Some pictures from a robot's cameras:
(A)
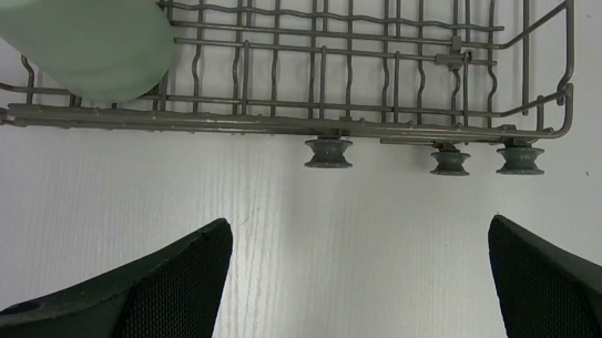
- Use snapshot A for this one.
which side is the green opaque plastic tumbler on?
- Left.
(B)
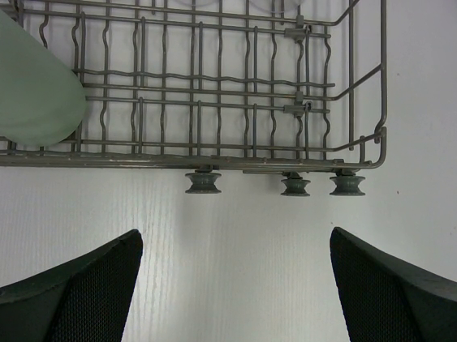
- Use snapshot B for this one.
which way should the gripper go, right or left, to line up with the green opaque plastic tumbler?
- Left.
